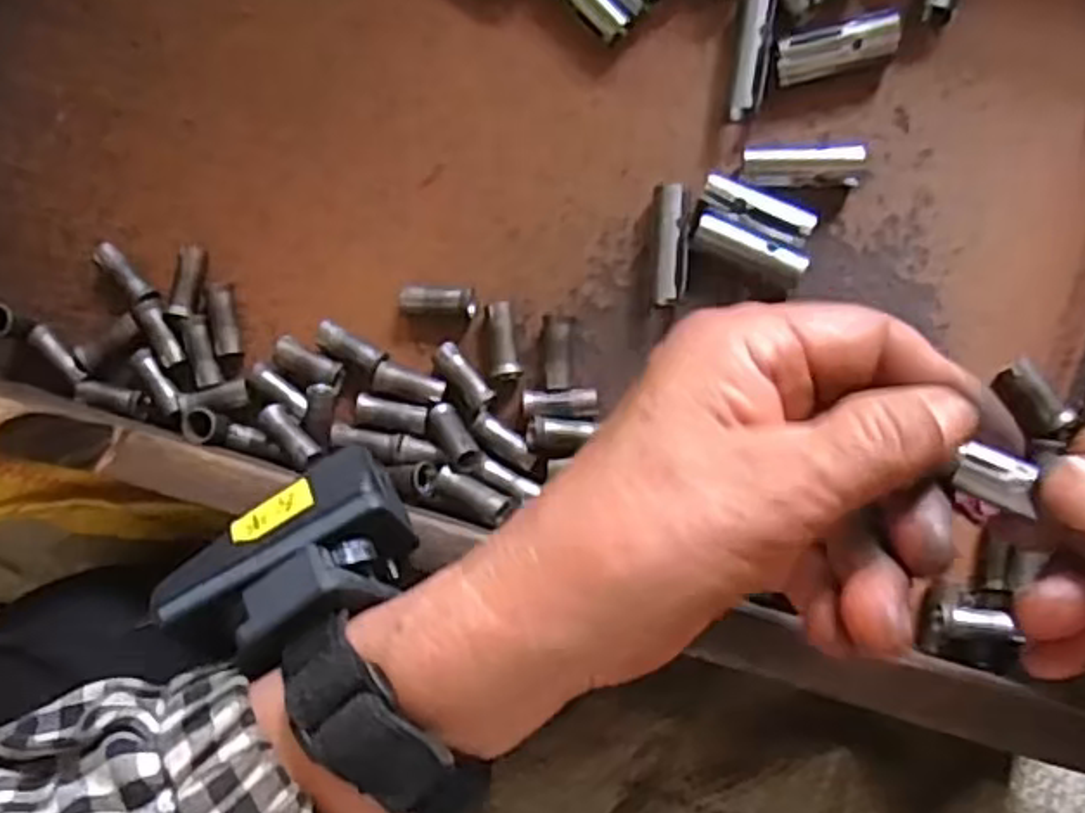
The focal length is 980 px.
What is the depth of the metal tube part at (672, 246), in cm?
31.9
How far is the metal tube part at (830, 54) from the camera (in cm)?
31.2
